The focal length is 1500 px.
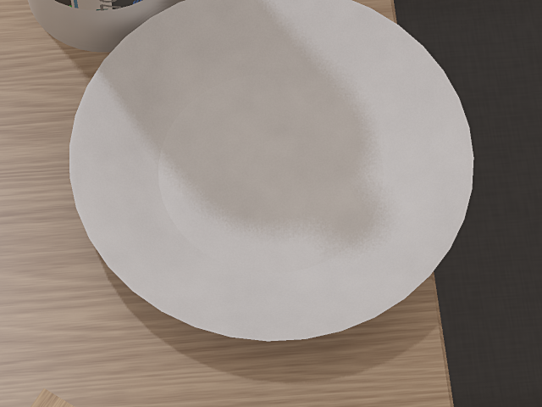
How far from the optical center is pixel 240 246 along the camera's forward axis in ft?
2.460

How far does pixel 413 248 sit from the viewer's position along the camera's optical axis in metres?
0.737

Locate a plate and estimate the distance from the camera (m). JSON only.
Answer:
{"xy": [271, 164], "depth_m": 0.771}

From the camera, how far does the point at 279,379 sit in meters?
0.723

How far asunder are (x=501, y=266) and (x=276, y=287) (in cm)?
97.7

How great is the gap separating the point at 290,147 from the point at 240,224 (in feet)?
0.168

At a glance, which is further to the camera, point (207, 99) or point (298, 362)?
point (207, 99)

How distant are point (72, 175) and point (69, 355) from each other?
3.53 inches

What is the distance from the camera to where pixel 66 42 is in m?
0.803

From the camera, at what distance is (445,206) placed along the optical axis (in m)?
0.745

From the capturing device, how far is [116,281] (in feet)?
2.441

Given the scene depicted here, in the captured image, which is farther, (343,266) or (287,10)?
(287,10)

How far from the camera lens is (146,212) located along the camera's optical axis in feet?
2.468

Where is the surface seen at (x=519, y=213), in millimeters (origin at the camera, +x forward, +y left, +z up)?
(1708, -284, -11)

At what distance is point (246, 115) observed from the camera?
2.570 feet

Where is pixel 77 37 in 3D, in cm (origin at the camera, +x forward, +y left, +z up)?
(79.4, 10.3, 8.8)

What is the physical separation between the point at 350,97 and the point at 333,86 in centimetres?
1.1
